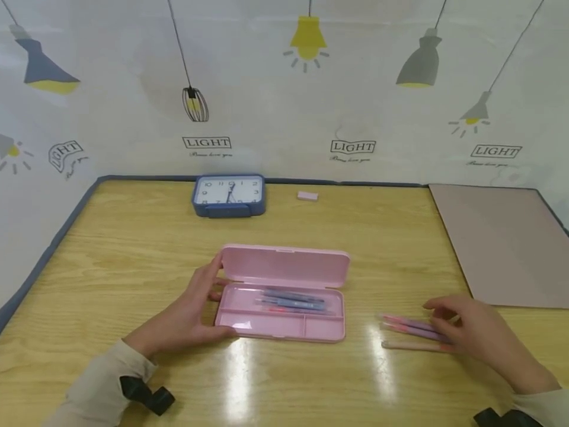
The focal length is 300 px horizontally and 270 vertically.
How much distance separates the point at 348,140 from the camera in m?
0.586

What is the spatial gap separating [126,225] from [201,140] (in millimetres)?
244

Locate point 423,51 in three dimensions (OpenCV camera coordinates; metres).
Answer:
(0.214, -0.277, 0.450)

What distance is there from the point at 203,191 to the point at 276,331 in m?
0.346

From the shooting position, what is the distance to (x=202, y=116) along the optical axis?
1.799ft

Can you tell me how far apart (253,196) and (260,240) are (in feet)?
0.350

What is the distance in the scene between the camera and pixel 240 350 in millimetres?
447

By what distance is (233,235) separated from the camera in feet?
1.945

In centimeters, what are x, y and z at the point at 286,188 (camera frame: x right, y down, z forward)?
(0.5, -6.2, 67.2)

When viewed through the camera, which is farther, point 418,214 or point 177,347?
point 418,214

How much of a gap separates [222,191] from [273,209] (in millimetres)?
114

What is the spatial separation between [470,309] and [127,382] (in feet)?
1.467

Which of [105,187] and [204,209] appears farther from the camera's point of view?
[105,187]

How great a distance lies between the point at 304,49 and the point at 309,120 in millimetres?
134

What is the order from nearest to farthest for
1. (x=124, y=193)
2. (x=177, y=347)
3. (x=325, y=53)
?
1. (x=177, y=347)
2. (x=325, y=53)
3. (x=124, y=193)

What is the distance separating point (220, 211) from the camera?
1.979 ft

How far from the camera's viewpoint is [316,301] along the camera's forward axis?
19.30 inches

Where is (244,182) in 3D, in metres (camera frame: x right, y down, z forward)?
(-0.087, -0.074, 0.648)

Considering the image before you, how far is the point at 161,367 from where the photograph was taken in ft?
1.419

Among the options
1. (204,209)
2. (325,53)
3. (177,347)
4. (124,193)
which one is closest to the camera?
(177,347)

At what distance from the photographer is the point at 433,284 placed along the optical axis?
0.513m

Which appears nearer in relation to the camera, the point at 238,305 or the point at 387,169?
the point at 238,305

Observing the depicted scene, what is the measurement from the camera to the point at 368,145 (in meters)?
0.595
